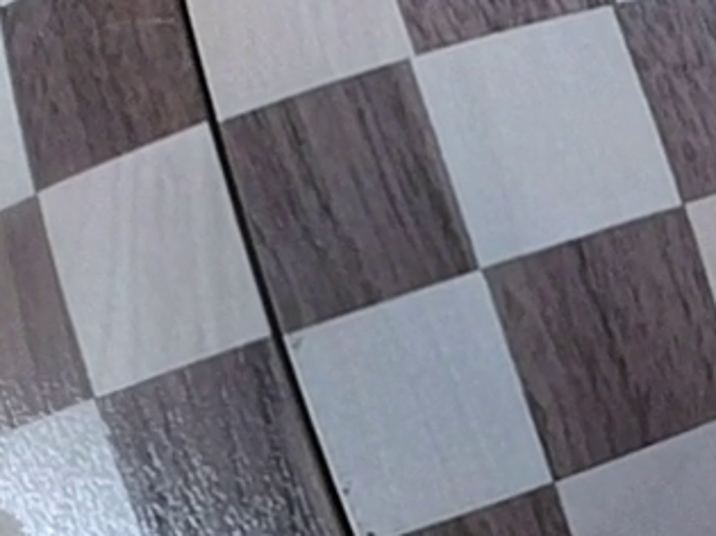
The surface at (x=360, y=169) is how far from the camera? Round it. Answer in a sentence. Looking through the camera, the surface at (x=360, y=169) is about 10 centimeters away.
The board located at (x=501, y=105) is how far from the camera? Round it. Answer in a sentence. Looking through the camera, the board located at (x=501, y=105) is about 10 centimeters away.
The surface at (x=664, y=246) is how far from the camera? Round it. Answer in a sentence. Looking through the camera, the surface at (x=664, y=246) is about 10 centimeters away.
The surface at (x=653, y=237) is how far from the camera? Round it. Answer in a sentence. Looking through the camera, the surface at (x=653, y=237) is about 10 centimeters away.
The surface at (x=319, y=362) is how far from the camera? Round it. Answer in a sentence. Looking through the camera, the surface at (x=319, y=362) is about 10 centimeters away.
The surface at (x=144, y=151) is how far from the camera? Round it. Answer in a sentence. Looking through the camera, the surface at (x=144, y=151) is about 11 centimeters away.
